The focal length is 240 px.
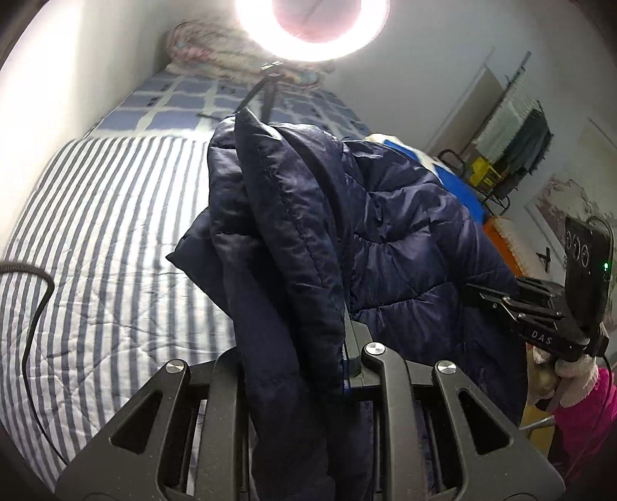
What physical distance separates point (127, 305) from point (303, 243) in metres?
0.254

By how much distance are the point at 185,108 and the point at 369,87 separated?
1.526m

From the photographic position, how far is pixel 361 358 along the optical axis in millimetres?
70

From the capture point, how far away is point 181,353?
20.7 cm

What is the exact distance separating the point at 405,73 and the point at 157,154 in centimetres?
195.7

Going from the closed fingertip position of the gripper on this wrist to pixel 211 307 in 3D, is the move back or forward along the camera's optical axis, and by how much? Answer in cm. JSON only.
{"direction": "forward", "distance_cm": 12.6}

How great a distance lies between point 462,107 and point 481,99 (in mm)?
346

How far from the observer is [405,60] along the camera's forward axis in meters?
1.364

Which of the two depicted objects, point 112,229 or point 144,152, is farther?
point 144,152

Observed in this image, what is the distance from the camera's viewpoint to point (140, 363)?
0.582ft

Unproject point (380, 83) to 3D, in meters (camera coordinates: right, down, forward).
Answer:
(0.563, -1.267, 1.508)

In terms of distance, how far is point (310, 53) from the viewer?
15.00 inches

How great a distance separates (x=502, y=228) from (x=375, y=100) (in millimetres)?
1519

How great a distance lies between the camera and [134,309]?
208mm

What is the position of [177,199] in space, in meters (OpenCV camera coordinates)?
(-0.210, -0.073, 0.335)

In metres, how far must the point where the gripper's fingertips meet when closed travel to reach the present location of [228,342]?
0.155

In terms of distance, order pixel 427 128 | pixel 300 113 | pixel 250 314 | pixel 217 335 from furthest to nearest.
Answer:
pixel 427 128 > pixel 300 113 > pixel 217 335 > pixel 250 314

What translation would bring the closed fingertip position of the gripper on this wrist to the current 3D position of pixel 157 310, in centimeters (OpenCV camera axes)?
(-17.1, 4.0, 9.3)

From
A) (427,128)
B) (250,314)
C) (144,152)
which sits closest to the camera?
(250,314)

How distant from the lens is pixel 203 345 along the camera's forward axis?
0.223m

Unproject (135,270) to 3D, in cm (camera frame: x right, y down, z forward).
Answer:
(-21.6, 3.2, 23.8)

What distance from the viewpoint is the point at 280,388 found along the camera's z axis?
6.2cm

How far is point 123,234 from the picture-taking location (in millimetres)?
256

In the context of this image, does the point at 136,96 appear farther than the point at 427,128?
No

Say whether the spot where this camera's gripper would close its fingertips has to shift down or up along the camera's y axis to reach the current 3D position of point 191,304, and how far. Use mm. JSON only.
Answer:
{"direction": "down", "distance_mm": 35}

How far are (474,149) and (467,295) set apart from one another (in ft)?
8.929

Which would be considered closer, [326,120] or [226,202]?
[226,202]
